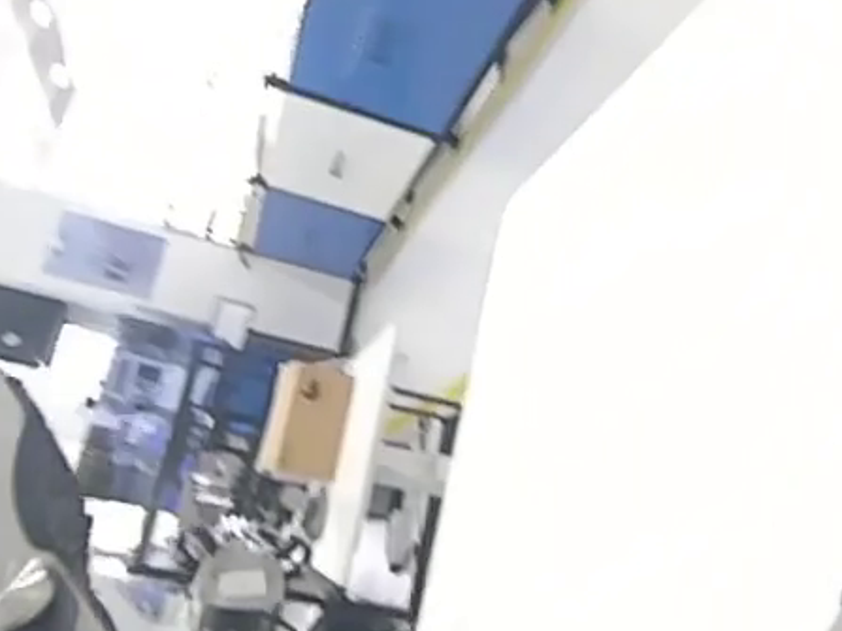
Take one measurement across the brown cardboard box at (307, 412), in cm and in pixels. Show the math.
True size: about 28.5 cm
Edge pixels: (294, 481), (317, 363)
Size in the image = sqrt((317 - 294)^2 + (481 - 363)^2) = 120 px
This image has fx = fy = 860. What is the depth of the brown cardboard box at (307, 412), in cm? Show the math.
Distance = focal length * true size / size in the image = 860 * 28.5 / 120 = 204.2 cm
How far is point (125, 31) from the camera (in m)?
6.556
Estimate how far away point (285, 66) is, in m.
3.740
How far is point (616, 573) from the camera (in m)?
0.531
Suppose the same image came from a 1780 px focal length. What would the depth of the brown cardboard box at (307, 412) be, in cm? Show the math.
Distance = focal length * true size / size in the image = 1780 * 28.5 / 120 = 422.8 cm
